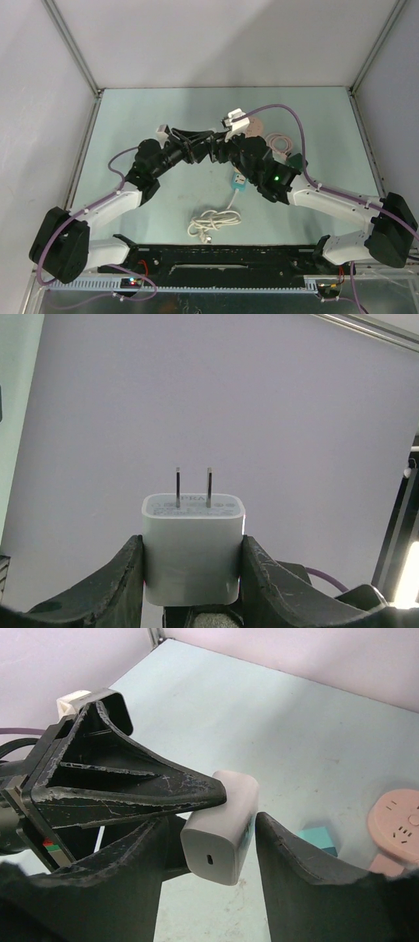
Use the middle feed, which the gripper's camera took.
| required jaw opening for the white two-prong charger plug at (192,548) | 0.040 metres |
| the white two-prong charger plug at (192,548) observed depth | 0.134 metres |
